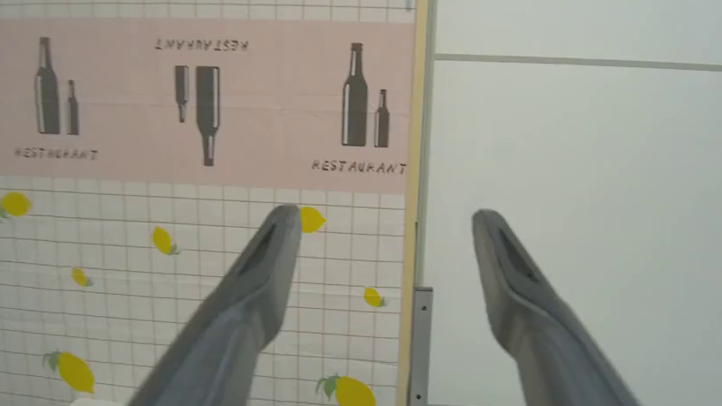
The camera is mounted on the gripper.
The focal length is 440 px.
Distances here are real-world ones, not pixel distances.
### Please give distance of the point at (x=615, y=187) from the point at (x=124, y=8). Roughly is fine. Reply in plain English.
The distance is about 42 inches.

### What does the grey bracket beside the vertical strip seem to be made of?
Metal

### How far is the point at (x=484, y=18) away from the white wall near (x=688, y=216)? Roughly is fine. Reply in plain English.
Close to 25 inches.

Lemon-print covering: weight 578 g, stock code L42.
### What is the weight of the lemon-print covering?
The lemon-print covering weighs 578 g.

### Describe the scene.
Two dark gripper fingers reach in from the bottom of the view, facing an upright surface. On the left is a white grid-patterned covering with yellow lemons and a pink band showing dark bottles and the word "RESTAURANT". A narrow yellowish vertical strip separates it from plain white panels on the right.

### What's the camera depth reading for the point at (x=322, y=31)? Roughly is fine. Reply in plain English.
I'd estimate 30 inches.

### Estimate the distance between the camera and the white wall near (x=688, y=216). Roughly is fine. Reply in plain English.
Looks like 36 inches.

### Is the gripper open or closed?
The gripper is open.

